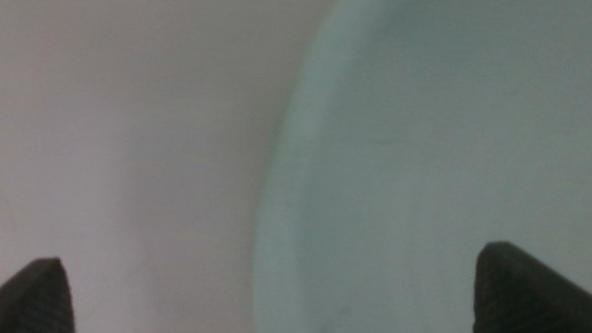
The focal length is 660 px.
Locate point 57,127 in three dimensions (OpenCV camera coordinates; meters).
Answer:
(-0.052, -0.008, 0.141)

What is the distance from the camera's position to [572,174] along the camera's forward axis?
0.179 m

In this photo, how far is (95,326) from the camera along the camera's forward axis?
14.6cm

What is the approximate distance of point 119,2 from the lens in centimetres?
14.3

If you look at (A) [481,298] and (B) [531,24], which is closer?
(A) [481,298]

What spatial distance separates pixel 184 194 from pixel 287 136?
0.027 meters

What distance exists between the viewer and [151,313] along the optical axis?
0.149 m

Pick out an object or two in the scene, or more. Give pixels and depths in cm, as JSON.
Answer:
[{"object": "green bowl", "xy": [490, 91], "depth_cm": 17.0}, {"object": "bare desk", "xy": [8, 62], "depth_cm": 13.7}]

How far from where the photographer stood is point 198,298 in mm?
152

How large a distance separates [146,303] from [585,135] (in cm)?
12.1

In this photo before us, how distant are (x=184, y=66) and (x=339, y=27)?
38 mm

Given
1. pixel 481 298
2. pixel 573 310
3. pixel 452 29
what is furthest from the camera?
pixel 452 29

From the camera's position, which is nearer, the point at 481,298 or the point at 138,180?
the point at 481,298

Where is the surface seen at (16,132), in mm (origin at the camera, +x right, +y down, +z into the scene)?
(-60, -7, 138)

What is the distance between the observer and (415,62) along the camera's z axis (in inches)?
6.43

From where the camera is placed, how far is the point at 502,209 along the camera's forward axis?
172 millimetres

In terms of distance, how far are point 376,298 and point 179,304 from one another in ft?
0.155

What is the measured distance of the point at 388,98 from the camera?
16.1cm
